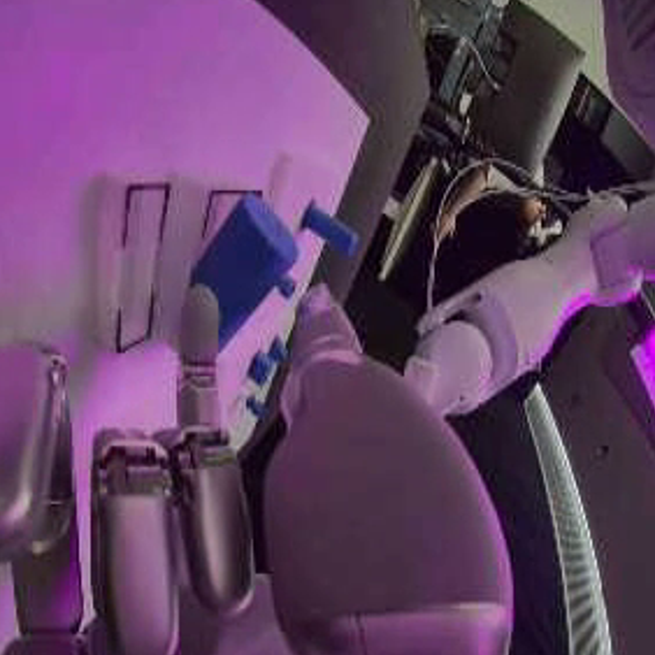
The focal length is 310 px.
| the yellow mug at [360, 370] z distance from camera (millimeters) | no yellow mug visible |
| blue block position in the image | [249, 263] |
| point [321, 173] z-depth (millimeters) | 248 |
